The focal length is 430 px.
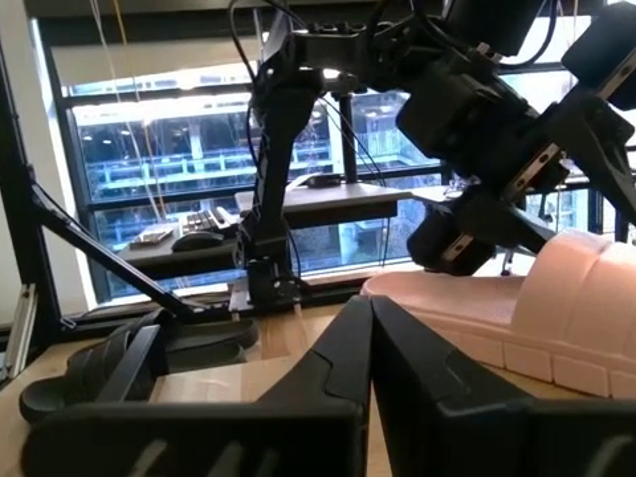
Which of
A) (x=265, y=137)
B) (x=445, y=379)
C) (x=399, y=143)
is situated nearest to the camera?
(x=445, y=379)

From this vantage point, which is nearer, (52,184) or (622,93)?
(622,93)

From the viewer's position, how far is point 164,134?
11.040ft

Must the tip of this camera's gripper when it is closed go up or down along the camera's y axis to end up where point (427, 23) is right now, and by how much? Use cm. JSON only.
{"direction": "up", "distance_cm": 19.2}

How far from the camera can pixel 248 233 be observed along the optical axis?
2.418ft

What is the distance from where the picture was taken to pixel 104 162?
11.010 ft

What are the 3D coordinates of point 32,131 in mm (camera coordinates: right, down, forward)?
(-1975, -739, 3015)

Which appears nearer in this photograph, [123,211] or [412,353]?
[412,353]

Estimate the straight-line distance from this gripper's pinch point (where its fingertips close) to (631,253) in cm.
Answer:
20.0

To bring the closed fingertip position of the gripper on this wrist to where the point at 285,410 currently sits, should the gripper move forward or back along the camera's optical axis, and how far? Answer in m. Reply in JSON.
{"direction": "back", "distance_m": 0.073}

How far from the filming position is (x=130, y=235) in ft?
11.420

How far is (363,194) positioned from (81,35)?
2944mm

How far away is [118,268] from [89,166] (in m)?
3.051

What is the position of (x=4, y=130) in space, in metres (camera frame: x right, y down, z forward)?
(-0.463, -0.160, 0.644)

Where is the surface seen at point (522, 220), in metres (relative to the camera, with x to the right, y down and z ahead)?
(0.149, -0.013, 0.305)

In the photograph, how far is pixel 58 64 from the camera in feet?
10.255

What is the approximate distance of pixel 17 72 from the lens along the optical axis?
9.661ft

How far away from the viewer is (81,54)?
313.2 centimetres

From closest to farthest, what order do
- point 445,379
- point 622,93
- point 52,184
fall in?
point 445,379 < point 622,93 < point 52,184

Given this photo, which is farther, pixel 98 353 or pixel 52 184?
pixel 52 184

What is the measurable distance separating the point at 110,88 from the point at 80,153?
1.797ft

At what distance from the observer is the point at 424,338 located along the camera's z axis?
3.10 inches

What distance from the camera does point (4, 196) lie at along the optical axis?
0.664 meters

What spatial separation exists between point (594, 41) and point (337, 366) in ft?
1.007

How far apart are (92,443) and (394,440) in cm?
5.9

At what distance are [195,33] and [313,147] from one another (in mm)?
1207

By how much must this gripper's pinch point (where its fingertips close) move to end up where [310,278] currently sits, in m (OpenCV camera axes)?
(-0.027, 0.062, 0.750)
